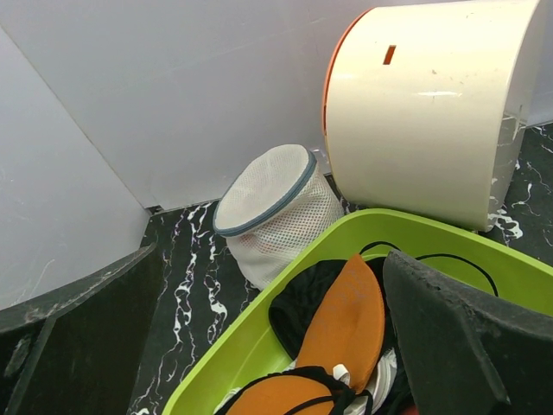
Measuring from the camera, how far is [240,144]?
2.103 ft

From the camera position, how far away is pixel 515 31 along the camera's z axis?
30.4cm

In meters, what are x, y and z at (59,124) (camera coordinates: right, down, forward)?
(-0.341, -0.130, 0.582)

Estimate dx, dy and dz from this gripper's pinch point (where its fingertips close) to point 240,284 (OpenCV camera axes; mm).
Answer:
(-48, 89, 376)

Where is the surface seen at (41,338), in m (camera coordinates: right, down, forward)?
(-0.047, 0.026, 0.073)

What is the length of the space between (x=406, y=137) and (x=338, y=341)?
202 millimetres

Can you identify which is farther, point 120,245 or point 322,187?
point 120,245

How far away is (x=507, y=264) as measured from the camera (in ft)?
1.147

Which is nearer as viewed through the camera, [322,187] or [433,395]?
[433,395]

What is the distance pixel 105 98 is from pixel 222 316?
1.269 feet

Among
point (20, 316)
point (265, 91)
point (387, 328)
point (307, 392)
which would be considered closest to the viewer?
point (20, 316)

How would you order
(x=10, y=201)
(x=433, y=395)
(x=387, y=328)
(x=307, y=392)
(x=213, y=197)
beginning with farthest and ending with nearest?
(x=213, y=197) > (x=10, y=201) > (x=387, y=328) > (x=307, y=392) > (x=433, y=395)

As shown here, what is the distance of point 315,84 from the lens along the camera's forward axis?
566 mm

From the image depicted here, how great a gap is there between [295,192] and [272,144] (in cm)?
23.9

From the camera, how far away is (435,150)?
1.124ft

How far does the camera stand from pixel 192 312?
0.518 m

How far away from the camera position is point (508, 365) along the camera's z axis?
6.8 cm

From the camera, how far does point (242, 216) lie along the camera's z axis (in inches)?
17.87

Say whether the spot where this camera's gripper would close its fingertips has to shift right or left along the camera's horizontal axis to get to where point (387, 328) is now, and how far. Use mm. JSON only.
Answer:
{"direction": "right", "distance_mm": 105}

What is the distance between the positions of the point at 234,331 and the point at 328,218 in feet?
0.555

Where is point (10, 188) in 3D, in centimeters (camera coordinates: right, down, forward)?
(-34.8, -2.4, 48.4)

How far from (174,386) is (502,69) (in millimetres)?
471

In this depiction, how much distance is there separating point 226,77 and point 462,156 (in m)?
0.367

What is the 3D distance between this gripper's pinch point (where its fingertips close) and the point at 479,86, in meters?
0.260

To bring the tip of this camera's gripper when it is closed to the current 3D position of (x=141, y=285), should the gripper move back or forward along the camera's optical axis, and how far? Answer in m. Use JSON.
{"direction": "back", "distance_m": 0.023}

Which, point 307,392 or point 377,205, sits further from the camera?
point 377,205

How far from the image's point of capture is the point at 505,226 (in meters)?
0.458
